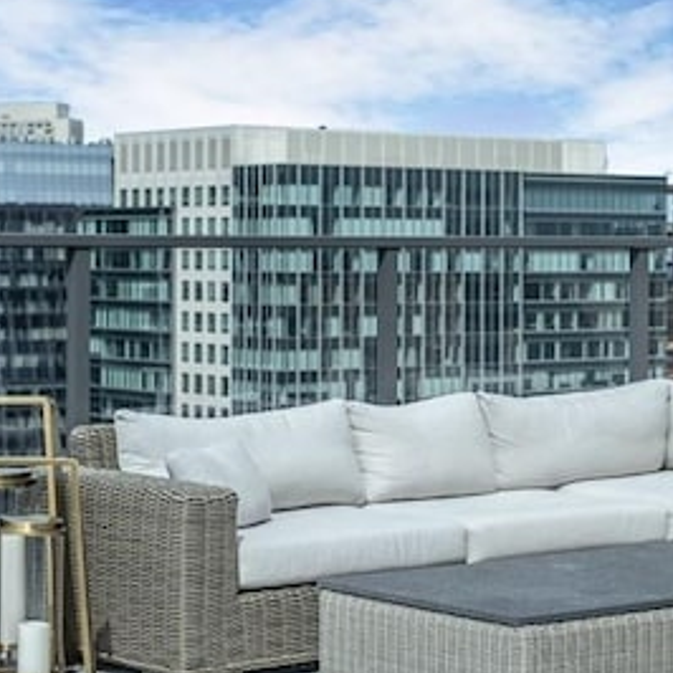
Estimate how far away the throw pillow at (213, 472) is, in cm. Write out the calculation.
Endpoints: (173, 450), (269, 520)
Physical size ≈ 29.9 cm
Size in the image = √((269 − 173)² + (520 − 450)²) = 119 px
Focal length ≈ 2130 px
Depth = focal length × physical size / size in the image = 2130 × 29.9 / 119 = 535.2 cm
